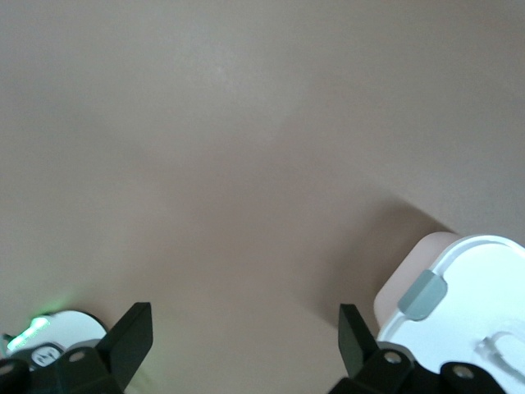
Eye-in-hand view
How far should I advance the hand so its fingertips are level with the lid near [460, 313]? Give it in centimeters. 22.8
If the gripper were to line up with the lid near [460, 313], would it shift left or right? right
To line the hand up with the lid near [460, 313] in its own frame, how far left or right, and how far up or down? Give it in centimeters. 25.8 to the right, 10.2 down
